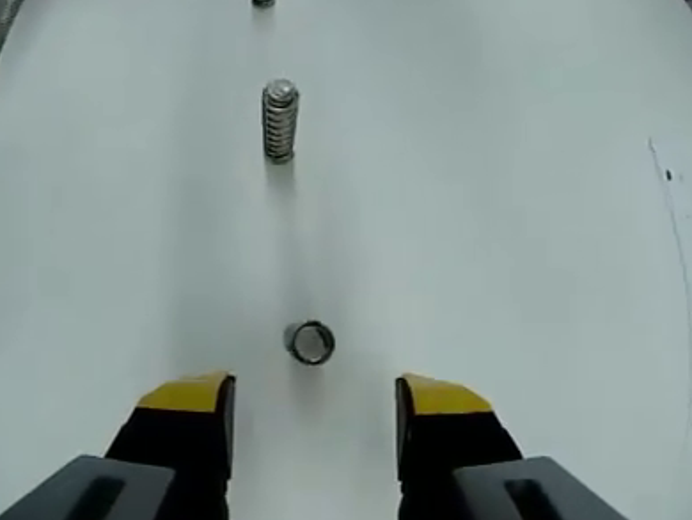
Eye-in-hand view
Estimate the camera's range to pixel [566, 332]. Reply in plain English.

Pixel [566, 332] appears at a camera distance of 20.4 centimetres.

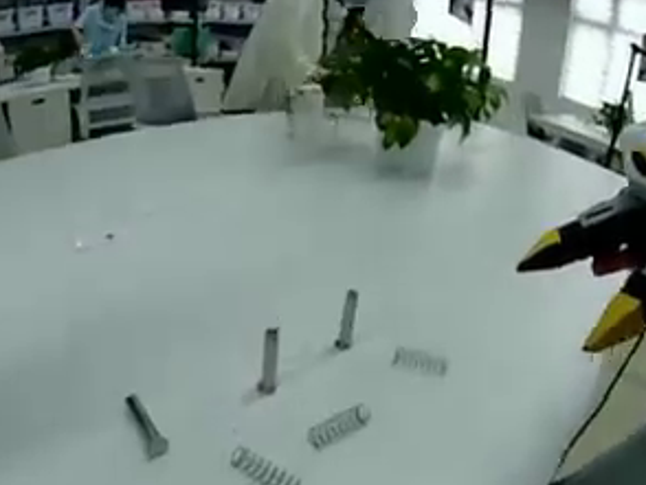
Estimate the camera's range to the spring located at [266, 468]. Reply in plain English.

The spring located at [266, 468] appears at a camera distance of 29.3 centimetres.

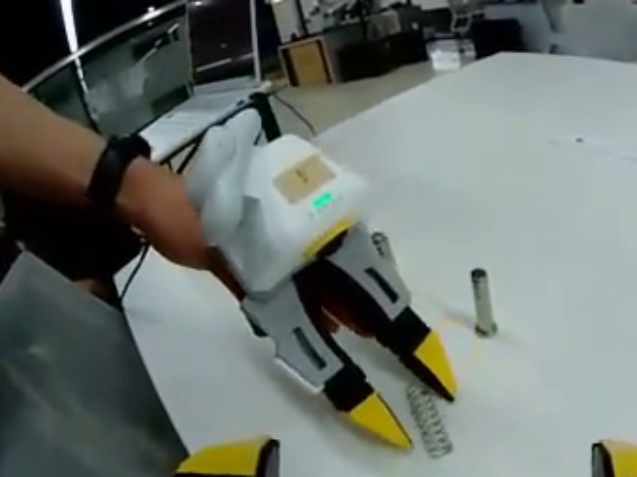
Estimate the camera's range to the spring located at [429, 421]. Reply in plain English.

The spring located at [429, 421] appears at a camera distance of 22.9 centimetres.

